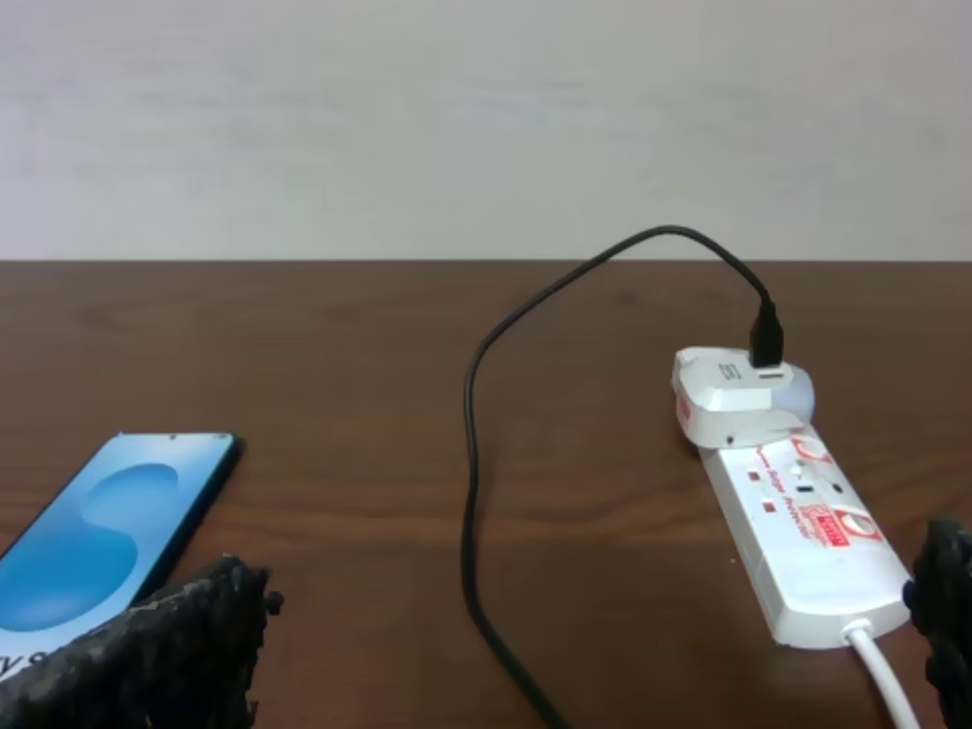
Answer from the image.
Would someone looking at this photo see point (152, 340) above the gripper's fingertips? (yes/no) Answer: Yes
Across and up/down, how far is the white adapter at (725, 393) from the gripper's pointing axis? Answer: 8.1cm right / 8.2cm down
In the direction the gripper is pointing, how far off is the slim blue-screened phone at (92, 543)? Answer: Around 16.4cm
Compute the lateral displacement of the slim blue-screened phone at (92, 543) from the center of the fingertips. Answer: 21.7cm left
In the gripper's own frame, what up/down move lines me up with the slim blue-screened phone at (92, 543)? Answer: 12.9cm down
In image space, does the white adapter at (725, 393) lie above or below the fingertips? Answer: Above
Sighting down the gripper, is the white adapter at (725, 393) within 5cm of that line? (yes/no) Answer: No
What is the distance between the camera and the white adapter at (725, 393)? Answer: Around 33.2cm
